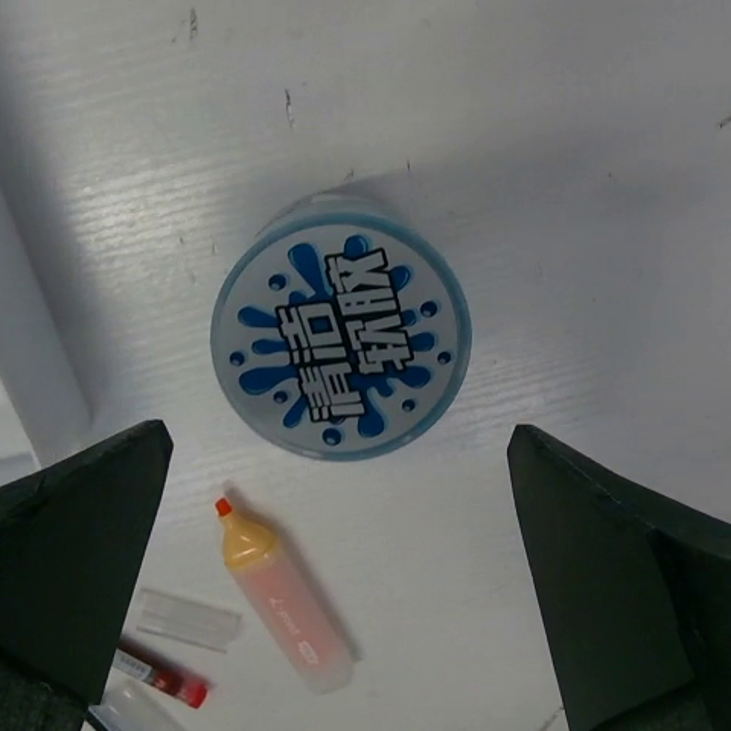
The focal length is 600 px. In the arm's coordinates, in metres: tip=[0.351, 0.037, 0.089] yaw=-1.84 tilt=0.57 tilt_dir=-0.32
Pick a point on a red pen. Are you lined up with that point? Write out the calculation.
Red pen: at (134, 661)
Going straight down, the gripper lands at: (336, 430)
Error right in the picture ≈ -0.088 m
Error up in the picture ≈ -0.136 m
Picture right, in the arm's axes = (cos(yaw), sin(yaw)) = (cos(-1.84), sin(-1.84)) = (-0.266, -0.964)
Picture up, in the arm's axes = (-sin(yaw), cos(yaw)) = (0.964, -0.266)
Move = error right × picture right + error up × picture up = -0.088 × (-0.266, -0.964) + (-0.136) × (0.964, -0.266) = (-0.108, 0.121) m
Target = tip + move = (0.351, 0.037) + (-0.108, 0.121) = (0.243, 0.158) m
Distance to move = √((-0.108)² + 0.121²) = 0.162 m
Lined up (within 0.02 m)? 0.162 ≥ 0.02, so no
